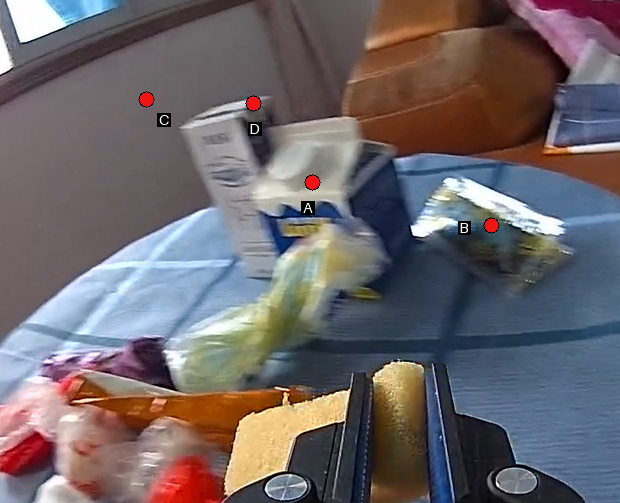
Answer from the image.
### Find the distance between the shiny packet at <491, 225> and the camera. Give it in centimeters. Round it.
32

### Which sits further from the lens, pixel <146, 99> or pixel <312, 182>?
pixel <146, 99>

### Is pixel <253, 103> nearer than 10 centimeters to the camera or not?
No.

